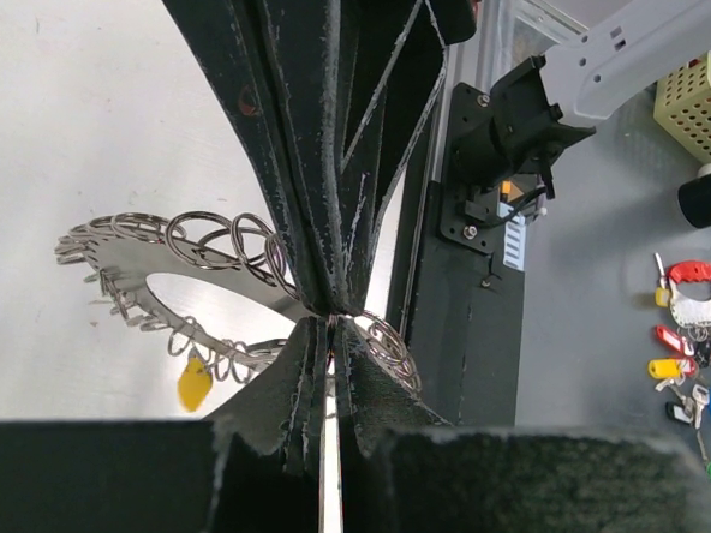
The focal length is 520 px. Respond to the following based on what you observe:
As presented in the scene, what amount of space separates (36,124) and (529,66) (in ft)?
1.315

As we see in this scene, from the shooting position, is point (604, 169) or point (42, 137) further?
point (604, 169)

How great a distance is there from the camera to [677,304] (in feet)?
2.208

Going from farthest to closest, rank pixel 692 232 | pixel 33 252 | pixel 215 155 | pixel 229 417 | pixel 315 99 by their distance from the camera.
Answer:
pixel 692 232, pixel 215 155, pixel 33 252, pixel 315 99, pixel 229 417

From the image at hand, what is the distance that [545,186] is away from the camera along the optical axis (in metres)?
0.501

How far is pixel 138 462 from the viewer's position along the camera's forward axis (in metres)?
0.032

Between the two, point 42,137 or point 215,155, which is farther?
point 215,155

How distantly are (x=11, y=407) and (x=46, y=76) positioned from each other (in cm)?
25.0

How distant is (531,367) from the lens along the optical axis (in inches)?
21.36

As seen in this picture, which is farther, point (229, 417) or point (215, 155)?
point (215, 155)

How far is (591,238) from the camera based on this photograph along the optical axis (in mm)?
636

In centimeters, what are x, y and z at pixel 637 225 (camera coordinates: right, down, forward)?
(36.3, -5.3, 68.2)

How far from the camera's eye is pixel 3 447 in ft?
0.105

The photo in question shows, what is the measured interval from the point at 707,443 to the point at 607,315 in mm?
205

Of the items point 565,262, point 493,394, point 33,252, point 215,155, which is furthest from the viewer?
point 565,262

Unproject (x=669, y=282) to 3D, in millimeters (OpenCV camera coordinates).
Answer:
(401, 21, 677)

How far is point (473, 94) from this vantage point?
596 mm

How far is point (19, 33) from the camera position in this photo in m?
0.395

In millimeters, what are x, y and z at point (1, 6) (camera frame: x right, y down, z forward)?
(-277, -204, 394)

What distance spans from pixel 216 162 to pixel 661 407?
56.5cm

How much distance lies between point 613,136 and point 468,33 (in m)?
0.651

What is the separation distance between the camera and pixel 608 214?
0.662m

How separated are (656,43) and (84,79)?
42.9 centimetres
